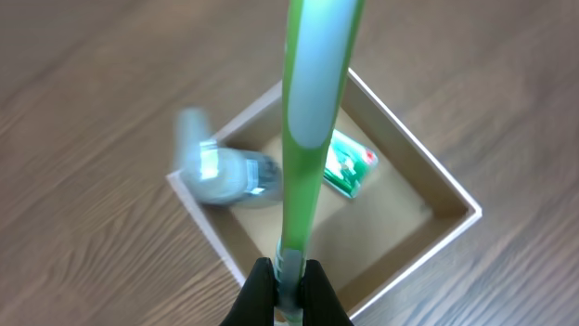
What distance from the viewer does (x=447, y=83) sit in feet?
1.147

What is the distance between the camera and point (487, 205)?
320 mm

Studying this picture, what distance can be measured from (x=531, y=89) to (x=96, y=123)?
54.2 cm

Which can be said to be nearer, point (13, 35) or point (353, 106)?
point (353, 106)

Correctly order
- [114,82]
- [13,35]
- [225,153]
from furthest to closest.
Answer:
[13,35] > [114,82] > [225,153]

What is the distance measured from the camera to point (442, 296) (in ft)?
1.017

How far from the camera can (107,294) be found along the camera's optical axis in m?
0.365

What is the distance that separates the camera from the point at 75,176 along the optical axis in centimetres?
40.1

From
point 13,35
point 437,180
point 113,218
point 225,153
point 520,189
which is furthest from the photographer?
point 13,35

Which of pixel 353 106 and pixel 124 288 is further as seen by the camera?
pixel 124 288

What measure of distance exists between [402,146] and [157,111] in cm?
31.0

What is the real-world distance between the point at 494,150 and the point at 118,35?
51.2 cm

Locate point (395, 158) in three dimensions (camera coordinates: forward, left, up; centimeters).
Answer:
(31.9, -11.3, 0.5)

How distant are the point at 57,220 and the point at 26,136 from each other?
134 mm

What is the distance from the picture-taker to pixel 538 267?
0.302 m

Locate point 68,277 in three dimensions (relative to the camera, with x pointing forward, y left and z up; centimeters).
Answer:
(37.6, 27.8, -14.4)

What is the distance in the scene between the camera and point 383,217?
0.333 m

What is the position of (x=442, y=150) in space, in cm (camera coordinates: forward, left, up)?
(33.7, -17.2, 1.4)

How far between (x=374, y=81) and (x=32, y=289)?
0.500 metres

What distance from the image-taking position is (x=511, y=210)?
0.315m

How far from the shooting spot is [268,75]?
385 millimetres

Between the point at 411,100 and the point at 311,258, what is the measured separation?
21.7 cm

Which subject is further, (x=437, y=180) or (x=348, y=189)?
(x=348, y=189)
